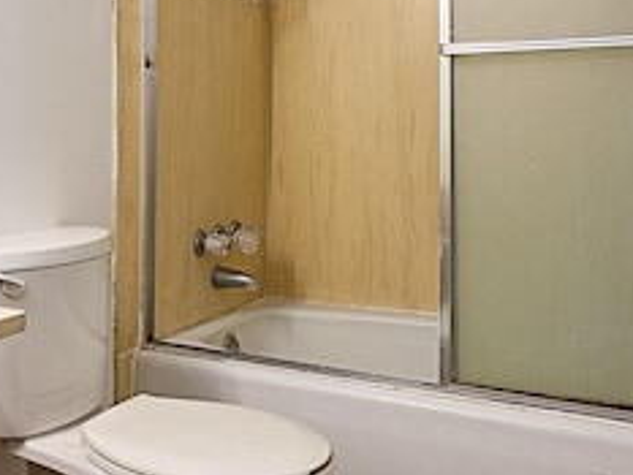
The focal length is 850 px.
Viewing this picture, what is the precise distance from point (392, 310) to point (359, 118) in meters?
0.58

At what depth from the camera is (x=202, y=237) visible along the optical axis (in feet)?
7.94

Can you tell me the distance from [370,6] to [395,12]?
0.26ft

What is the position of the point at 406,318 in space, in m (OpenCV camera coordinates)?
(0.24, 0.22, 2.63)

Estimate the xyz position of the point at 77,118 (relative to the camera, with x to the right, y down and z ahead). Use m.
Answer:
(-0.56, -0.28, 1.91)

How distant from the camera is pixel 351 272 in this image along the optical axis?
2.72 metres

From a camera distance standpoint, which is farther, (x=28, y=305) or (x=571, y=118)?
(x=571, y=118)

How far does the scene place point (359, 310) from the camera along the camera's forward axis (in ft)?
8.83

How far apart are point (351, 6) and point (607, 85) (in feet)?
3.49

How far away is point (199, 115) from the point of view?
236 cm

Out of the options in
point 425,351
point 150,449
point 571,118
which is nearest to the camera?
point 150,449

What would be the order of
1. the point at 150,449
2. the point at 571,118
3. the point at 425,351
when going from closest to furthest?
1. the point at 150,449
2. the point at 571,118
3. the point at 425,351

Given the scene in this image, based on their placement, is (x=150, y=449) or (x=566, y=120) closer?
(x=150, y=449)

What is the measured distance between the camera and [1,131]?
1671 mm

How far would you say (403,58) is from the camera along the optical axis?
2.59 m

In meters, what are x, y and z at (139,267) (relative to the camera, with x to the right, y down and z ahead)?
(-0.45, 0.08, 2.15)

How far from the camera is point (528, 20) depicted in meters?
1.78

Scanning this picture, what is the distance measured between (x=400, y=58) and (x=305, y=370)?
1.04 m

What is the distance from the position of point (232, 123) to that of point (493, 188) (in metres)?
0.95

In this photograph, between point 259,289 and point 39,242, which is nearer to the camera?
point 39,242

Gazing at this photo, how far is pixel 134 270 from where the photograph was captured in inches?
84.5

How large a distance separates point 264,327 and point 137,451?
3.86ft

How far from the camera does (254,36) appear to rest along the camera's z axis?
265 centimetres
